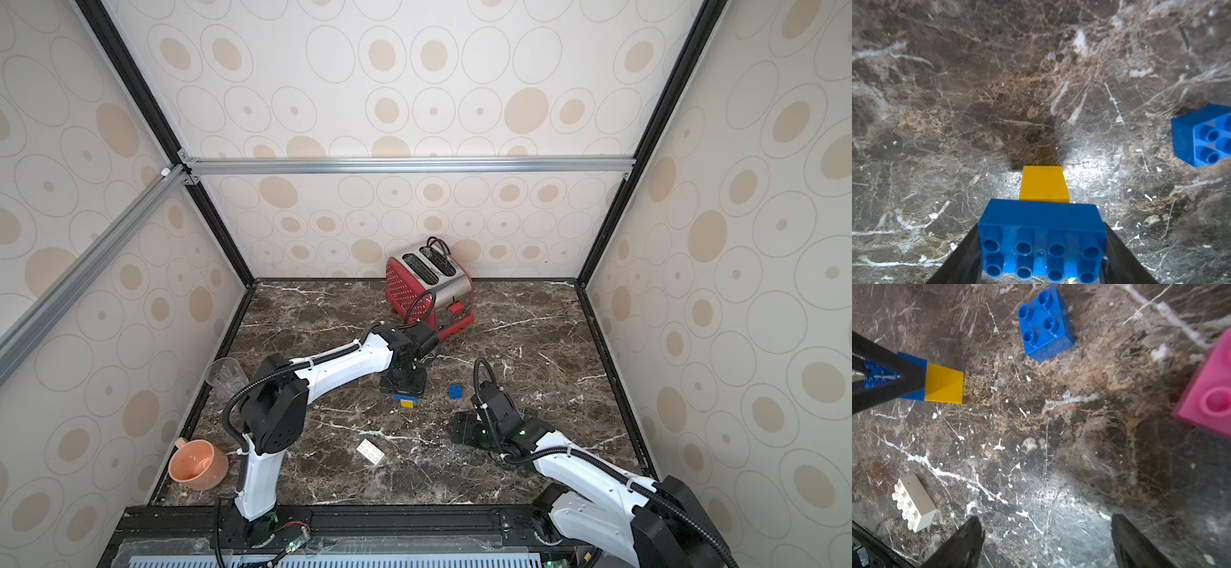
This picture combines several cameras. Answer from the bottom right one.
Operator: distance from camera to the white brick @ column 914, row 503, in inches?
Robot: 8.3
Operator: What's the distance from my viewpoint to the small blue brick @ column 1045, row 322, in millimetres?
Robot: 106
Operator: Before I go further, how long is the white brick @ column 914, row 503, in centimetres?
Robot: 7.3
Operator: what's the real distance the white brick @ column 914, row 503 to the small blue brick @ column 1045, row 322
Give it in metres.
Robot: 0.250
